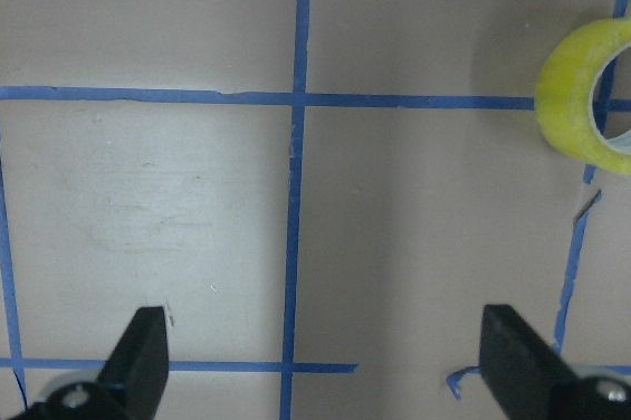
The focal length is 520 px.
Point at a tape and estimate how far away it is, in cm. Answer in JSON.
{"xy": [572, 72], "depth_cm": 36.7}
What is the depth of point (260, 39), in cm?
39.9
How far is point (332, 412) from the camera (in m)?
0.484
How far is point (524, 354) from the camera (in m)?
0.117
